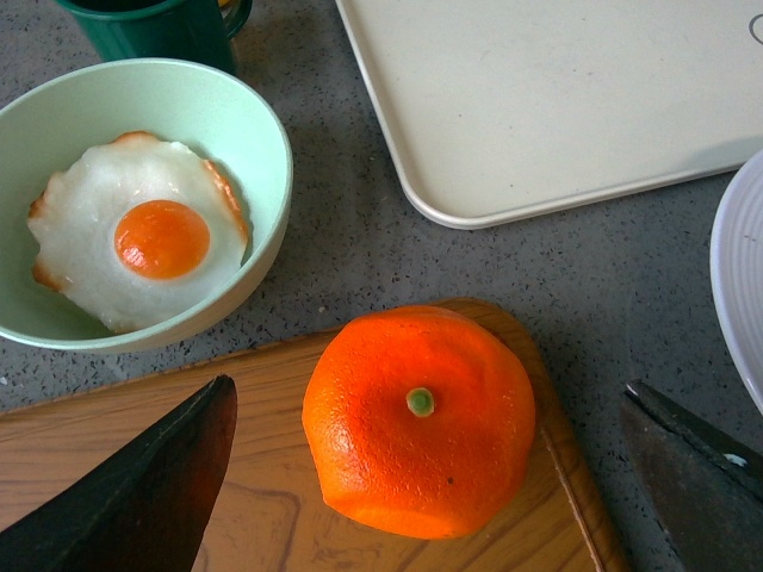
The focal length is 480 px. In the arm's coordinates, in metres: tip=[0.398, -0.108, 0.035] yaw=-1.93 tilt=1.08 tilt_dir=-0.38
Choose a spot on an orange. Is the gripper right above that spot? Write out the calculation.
Orange: pixel (417, 417)
Going straight down, the gripper lands at: (407, 433)
Offset right in the picture ≈ 0.003 m
Offset up in the picture ≈ 0.004 m
Picture right, in the arm's axes = (cos(yaw), sin(yaw)) = (cos(-1.93), sin(-1.93)) = (-0.352, -0.936)
Picture up, in the arm's axes = (-sin(yaw), cos(yaw)) = (0.936, -0.352)
Move = offset right × picture right + offset up × picture up = 0.003 × (-0.352, -0.936) + 0.004 × (0.936, -0.352) = (0.003, -0.004) m
New position = tip + move = (0.398, -0.108) + (0.003, -0.004) = (0.401, -0.112) m
Length of the move = √(0.003² + (-0.004)²) = 0.005 m
Lined up (within 0.02 m)? 0.005 < 0.02, so yes
